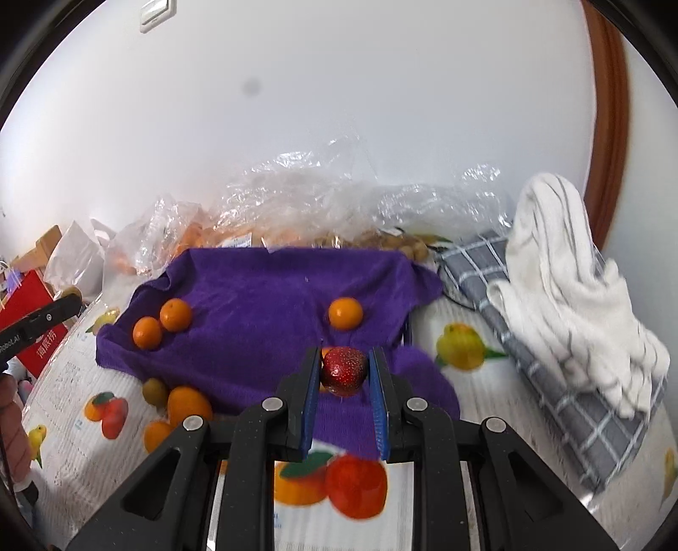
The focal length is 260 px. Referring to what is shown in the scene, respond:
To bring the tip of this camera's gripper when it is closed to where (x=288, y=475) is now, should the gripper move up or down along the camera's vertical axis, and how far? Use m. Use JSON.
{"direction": "down", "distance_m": 0.095}

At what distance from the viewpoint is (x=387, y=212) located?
11.50 inches

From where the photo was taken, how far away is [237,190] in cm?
36.9

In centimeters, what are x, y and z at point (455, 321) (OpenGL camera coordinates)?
(11.9, -3.6, -26.2)

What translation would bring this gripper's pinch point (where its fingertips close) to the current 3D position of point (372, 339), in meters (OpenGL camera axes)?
(0.024, -0.010, -0.103)

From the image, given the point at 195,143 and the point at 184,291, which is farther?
the point at 195,143

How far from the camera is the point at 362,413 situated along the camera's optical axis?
0.151 metres

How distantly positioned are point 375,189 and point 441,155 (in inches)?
5.36

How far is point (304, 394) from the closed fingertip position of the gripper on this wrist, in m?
0.050

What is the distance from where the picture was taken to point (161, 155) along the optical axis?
36.3cm

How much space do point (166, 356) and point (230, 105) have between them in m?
0.374

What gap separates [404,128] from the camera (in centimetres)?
32.3

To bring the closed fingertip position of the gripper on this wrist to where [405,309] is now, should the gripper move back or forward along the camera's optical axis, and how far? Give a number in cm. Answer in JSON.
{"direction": "forward", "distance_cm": 10.2}

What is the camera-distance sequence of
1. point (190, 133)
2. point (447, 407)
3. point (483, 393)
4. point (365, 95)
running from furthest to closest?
point (190, 133) → point (365, 95) → point (483, 393) → point (447, 407)

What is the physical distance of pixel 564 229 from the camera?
0.181 m

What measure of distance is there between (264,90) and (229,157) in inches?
5.04

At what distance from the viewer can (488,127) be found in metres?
0.298

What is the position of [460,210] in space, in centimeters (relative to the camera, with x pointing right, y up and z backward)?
(12.8, 8.6, -26.2)

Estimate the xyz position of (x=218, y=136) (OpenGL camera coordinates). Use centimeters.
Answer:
(-21.1, 25.2, -34.5)

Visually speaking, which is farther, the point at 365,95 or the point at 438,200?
the point at 365,95

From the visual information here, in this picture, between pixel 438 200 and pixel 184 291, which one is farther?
pixel 184 291

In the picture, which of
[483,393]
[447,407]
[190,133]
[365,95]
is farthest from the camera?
[190,133]

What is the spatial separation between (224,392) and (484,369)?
22.0 cm

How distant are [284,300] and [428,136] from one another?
30.7 cm

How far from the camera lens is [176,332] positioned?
0.825ft

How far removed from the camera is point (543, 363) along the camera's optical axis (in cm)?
16.8

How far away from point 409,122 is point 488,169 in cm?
13.5
